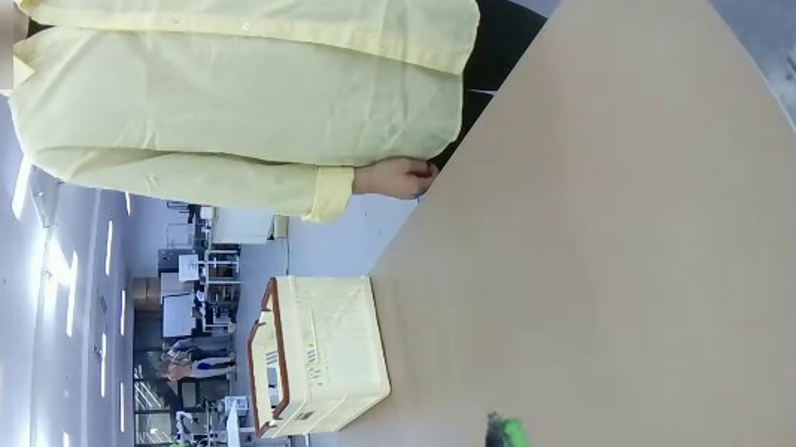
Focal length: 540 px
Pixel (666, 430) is 0 millimetres above the work surface.
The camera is 405 millimetres above the work surface.
